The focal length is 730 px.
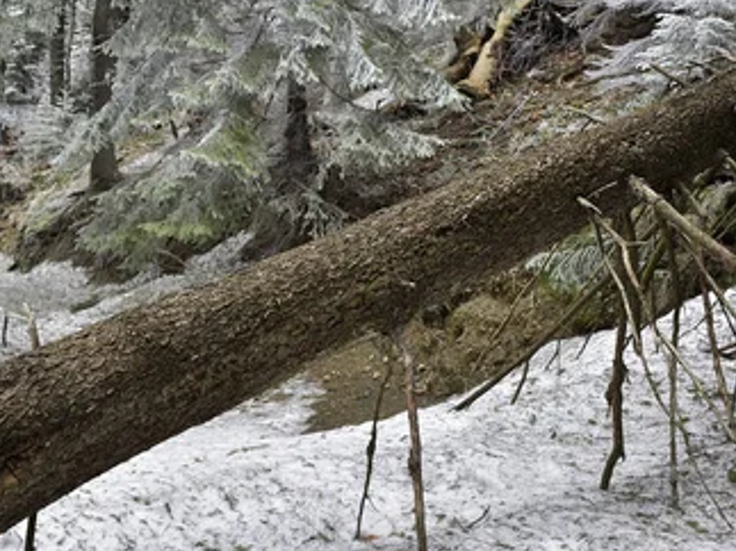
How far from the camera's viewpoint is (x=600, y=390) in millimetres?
5163

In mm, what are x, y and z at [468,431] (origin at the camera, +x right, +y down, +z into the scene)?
(650, 1000, 4819)

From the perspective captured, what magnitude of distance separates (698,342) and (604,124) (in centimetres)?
255

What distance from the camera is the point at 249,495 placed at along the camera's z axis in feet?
12.4

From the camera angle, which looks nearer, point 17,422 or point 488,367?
point 17,422

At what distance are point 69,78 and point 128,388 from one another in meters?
19.2

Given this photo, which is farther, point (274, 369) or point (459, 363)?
point (459, 363)

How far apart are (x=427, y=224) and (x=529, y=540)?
1.39 m

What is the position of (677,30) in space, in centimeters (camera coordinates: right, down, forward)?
(268, -212, 617)

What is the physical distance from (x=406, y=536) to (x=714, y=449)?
6.04 ft

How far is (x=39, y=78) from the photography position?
20.5 m

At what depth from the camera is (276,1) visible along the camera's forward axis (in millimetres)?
7610

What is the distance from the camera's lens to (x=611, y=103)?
9.09 metres

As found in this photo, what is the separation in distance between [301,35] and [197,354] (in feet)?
17.8

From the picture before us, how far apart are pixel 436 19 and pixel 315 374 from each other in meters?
3.62

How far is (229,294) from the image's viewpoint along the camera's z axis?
2842 mm

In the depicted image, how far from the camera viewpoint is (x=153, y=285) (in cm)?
958

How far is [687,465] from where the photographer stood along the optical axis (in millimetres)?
3872

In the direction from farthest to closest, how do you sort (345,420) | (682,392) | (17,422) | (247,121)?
(247,121) > (345,420) > (682,392) > (17,422)

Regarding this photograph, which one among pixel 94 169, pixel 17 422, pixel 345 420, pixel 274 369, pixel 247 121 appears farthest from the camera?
pixel 94 169

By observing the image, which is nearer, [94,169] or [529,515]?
[529,515]

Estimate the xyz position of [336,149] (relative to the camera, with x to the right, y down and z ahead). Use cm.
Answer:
(-38, -154, 876)

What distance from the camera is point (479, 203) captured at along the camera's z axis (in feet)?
10.5
